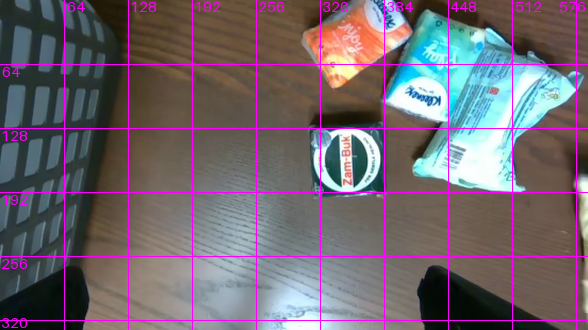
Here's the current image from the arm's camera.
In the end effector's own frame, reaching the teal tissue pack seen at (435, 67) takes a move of 14.4 cm to the right, 2.2 cm up and 20.3 cm forward.
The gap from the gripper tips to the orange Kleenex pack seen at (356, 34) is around 23.6 cm.
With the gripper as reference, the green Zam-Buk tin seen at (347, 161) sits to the right.
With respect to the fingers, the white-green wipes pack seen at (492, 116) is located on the right.
